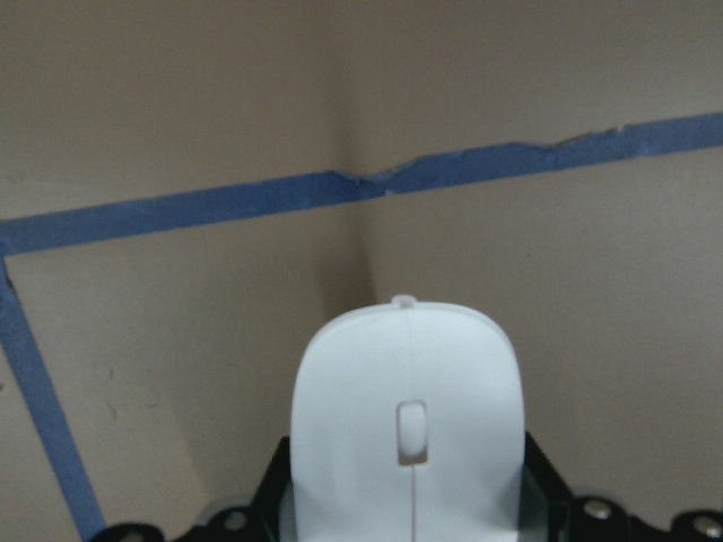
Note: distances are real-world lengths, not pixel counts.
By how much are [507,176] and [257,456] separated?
0.12 m

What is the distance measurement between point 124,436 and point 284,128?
114mm

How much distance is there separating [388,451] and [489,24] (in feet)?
0.38

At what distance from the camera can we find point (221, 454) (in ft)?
0.59

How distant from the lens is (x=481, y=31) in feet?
0.47

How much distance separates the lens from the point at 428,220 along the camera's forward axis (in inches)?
6.28

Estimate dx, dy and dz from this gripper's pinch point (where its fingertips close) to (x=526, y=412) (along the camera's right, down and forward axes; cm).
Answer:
(4.6, -0.8, 2.5)

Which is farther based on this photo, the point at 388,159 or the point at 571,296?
the point at 571,296

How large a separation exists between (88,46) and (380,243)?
0.309 feet

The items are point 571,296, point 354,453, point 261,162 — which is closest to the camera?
point 354,453

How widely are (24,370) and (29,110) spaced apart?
8.0cm

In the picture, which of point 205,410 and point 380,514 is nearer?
point 380,514

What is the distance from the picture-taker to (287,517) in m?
0.12

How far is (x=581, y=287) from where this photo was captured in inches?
6.76

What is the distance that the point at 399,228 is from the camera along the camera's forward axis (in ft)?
0.52

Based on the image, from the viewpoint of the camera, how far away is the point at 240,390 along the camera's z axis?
6.79 inches

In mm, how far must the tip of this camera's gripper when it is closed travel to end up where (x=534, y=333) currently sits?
60

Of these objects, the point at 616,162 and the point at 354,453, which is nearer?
the point at 354,453

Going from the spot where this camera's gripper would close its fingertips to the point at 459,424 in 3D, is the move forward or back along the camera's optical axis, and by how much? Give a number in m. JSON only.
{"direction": "back", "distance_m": 0.034}

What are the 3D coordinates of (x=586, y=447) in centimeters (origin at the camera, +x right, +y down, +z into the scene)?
(8.2, 6.5, 19.3)

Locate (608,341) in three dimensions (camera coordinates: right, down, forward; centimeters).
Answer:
(8.3, 2.4, 17.9)

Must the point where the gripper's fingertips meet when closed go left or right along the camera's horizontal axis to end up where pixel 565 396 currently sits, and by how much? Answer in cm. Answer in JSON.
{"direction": "right", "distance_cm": 5.9}

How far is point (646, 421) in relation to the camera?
0.19m

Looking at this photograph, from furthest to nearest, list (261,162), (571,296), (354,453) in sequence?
(571,296) > (261,162) > (354,453)

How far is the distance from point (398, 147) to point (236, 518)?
103 mm

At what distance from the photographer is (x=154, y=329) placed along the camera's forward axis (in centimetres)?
16.3

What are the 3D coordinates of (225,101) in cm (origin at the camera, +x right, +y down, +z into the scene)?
(-3.8, -4.6, 14.3)
